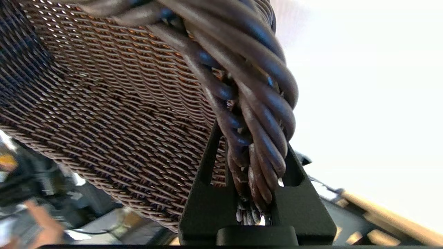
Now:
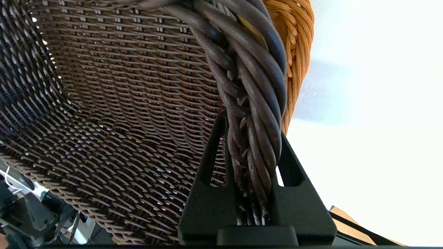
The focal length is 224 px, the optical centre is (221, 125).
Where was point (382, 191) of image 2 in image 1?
[350, 147]
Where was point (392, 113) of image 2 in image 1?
[359, 60]
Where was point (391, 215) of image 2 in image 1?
[358, 175]
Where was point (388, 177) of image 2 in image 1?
[355, 133]
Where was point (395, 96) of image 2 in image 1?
[361, 41]
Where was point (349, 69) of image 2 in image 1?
[319, 13]
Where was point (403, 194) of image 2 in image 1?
[370, 151]
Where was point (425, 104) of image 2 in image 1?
[389, 49]
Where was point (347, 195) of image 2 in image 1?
[317, 152]
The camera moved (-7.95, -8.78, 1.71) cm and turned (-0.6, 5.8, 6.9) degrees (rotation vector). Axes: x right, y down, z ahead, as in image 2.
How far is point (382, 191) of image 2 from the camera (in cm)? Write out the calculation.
Same point in image 1: (350, 147)
Lens distortion: small
Without the rotation = (350, 147) rotated by (0.6, -5.8, -6.9) degrees = (323, 130)
Shift in y = 130 - 191 = -61 px
Pixels from centre = 130 - 125 = 5 px
Depth = (focal length * move down - pixels from centre * move ahead) / shift = (224 * (-8.78) - 5 * 1.71) / (-61) = (-1966.72 - 8.55) / (-61) = -1975.27 / (-61) = 32.4 cm
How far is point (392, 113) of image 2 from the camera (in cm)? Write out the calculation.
Same point in image 1: (359, 60)
Lens distortion: small
Without the rotation = (359, 60) rotated by (0.6, -5.8, -6.9) degrees = (322, 47)
Shift in x = 322 - 392 = -70 px
Pixels from centre = 322 - 221 = 101 px
Depth = (focal length * move right - pixels from centre * move ahead) / shift = (224 * (-7.95) - 101 * 1.71) / (-70) = (-1780.8 - 172.71) / (-70) = -1953.51 / (-70) = 27.9 cm
